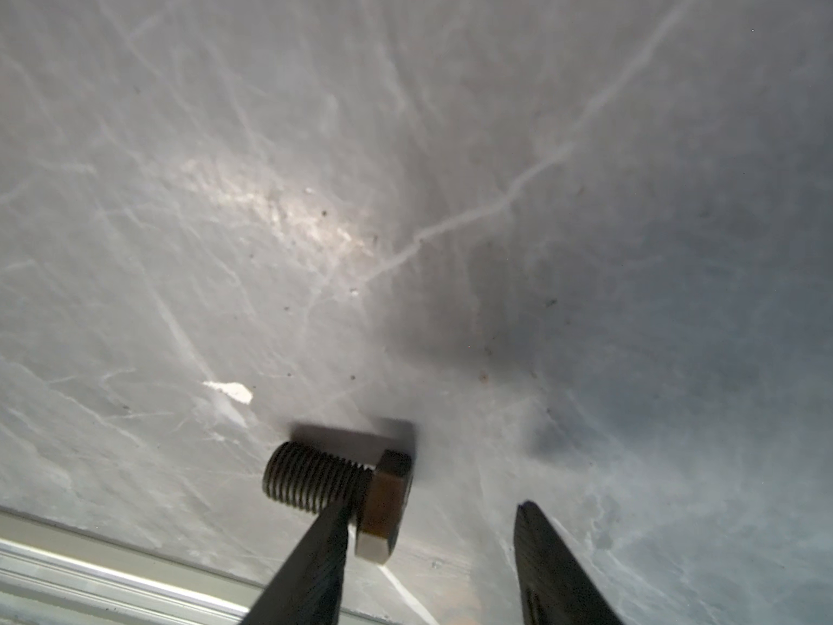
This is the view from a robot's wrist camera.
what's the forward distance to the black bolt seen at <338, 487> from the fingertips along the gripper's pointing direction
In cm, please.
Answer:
0.7 centimeters
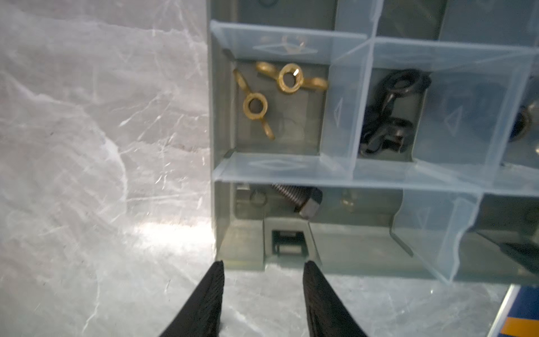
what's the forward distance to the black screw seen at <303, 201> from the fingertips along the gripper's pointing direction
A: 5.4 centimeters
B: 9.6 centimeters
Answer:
A
